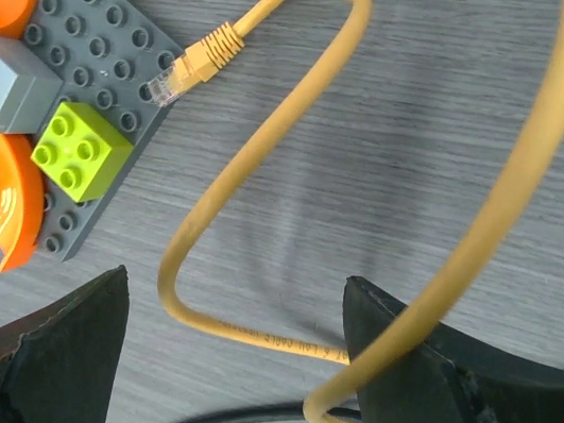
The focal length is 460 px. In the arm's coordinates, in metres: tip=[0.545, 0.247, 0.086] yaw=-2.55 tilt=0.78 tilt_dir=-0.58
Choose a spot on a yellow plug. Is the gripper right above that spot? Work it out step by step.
Yellow plug: pixel (212, 52)
Where the gripper would land: (282, 245)
Offset right in the picture ≈ -0.029 m
Offset up in the picture ≈ 0.083 m
Picture right, in the arm's axes = (cos(yaw), sin(yaw)) = (cos(-2.55), sin(-2.55)) = (-0.830, -0.558)
Picture up, in the arm's axes = (-sin(yaw), cos(yaw)) = (0.558, -0.830)
Move = offset right × picture right + offset up × picture up = -0.029 × (-0.830, -0.558) + 0.083 × (0.558, -0.830) = (0.070, -0.053) m
New position = tip + move = (0.545, 0.247) + (0.070, -0.053) = (0.615, 0.194) m
Length of the move = √(0.070² + (-0.053)²) = 0.088 m
Lined up (within 0.02 m)? 0.088 ≥ 0.02, so no
